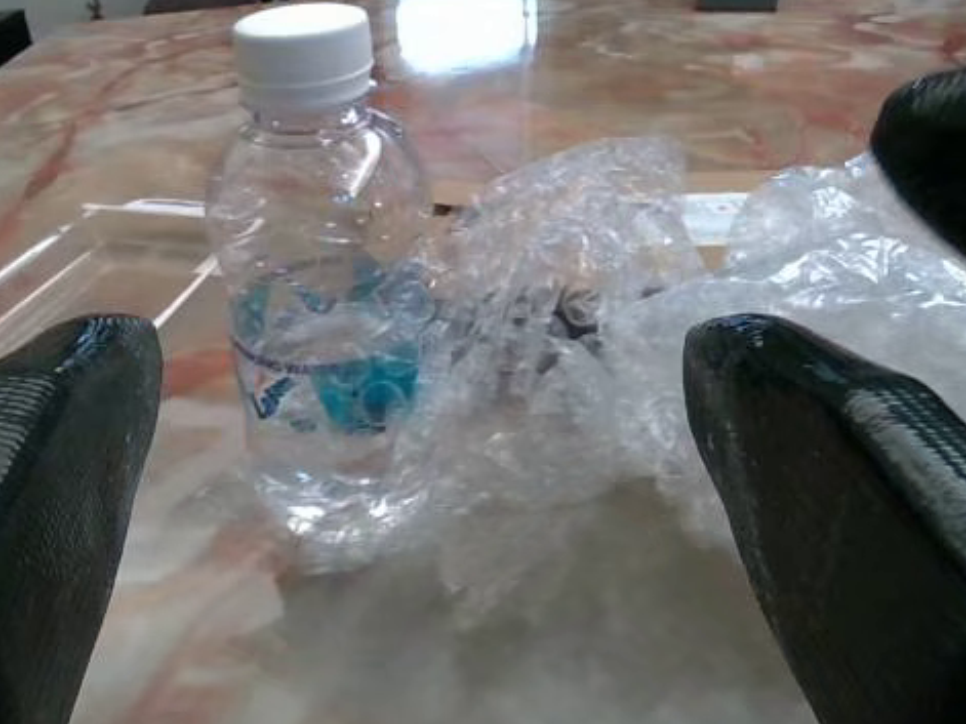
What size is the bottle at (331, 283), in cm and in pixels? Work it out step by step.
Real size: about 14.1 cm
Opposite edges: (282, 7), (377, 540)
Size in the image = sqrt((377 - 282)^2 + (540 - 7)^2) = 541 px
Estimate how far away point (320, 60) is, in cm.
17.2
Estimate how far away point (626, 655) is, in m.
0.194
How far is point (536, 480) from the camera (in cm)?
21.5
